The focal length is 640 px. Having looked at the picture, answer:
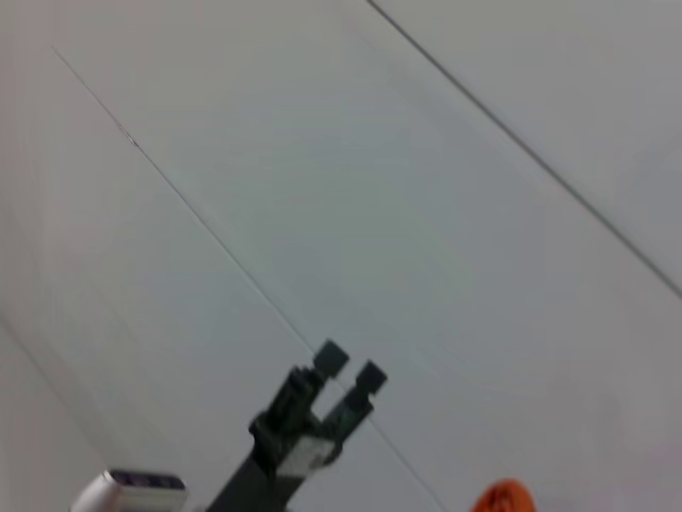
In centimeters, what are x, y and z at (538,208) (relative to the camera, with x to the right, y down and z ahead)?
(15.1, -3.9, 51.5)

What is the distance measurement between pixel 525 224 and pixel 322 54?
234mm

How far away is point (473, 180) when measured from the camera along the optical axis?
53.8 cm

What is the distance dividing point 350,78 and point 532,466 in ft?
1.25

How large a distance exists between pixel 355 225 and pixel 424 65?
15.7 cm

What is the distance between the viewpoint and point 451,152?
54.2 cm

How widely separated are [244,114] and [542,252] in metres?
0.31

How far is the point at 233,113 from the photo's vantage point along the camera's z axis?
64.3 cm

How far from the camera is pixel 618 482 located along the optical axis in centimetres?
54.5

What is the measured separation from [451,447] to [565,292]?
192mm

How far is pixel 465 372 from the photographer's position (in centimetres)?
58.6

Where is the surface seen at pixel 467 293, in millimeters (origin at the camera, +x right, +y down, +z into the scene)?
(104, 32, 566)

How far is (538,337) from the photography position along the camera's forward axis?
0.55m

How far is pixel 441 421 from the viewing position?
2.004 feet

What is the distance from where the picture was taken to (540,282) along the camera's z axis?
1.745 ft

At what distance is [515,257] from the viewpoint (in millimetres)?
538

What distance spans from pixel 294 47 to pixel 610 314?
35.6 cm

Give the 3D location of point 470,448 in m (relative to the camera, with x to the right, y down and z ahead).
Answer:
(0.114, 0.178, 0.605)
